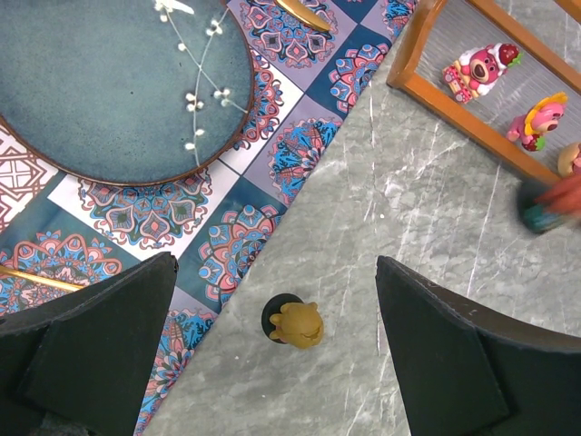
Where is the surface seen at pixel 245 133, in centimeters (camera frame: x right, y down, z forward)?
(-4.3, -8.5, 35.0)

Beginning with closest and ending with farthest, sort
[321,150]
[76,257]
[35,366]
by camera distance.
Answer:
[35,366], [76,257], [321,150]

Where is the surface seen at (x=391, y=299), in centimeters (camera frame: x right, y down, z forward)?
(3.6, 2.8, 12.5)

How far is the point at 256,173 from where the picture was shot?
347mm

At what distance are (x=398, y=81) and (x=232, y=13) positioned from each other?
19.1 centimetres

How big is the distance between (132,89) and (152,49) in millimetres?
43

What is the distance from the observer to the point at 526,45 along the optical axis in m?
0.485

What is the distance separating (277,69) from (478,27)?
0.303 metres

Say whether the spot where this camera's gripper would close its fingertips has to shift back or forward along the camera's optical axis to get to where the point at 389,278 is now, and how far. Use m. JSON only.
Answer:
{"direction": "back", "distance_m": 0.021}

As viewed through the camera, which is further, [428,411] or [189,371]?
[189,371]

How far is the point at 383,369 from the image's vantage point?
37.1 cm

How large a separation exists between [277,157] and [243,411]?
24.0 centimetres

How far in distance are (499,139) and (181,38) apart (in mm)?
379

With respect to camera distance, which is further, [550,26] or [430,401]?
[550,26]

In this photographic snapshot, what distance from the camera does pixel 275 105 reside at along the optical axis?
36.3 cm

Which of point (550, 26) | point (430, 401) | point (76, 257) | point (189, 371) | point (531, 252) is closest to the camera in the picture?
point (430, 401)

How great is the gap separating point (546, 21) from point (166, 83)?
56.4cm

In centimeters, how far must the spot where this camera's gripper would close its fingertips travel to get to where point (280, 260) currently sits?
20.0

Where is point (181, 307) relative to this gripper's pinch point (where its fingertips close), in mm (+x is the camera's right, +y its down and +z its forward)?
(-89, 58, 161)

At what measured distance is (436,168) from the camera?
1.391 feet

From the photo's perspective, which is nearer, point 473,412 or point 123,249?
point 473,412

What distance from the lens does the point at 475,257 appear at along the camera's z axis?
0.428 metres

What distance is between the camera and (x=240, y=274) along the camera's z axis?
12.79 inches

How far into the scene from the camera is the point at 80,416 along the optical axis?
0.083 m

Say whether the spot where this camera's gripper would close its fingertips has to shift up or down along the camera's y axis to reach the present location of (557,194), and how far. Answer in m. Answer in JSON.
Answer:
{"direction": "up", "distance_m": 0.035}

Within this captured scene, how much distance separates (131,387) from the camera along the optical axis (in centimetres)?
10.8

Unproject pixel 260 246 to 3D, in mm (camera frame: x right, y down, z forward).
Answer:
(-26, 25, 334)
